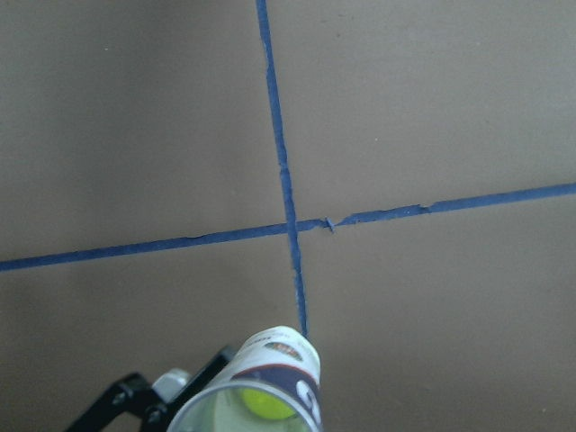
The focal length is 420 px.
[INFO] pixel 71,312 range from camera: 41 centimeters.
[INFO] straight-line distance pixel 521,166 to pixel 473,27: 14 centimeters.
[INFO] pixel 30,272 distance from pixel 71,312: 6 centimeters.
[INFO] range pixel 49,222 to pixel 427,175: 38 centimeters.
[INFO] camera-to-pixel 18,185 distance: 43 centimeters.
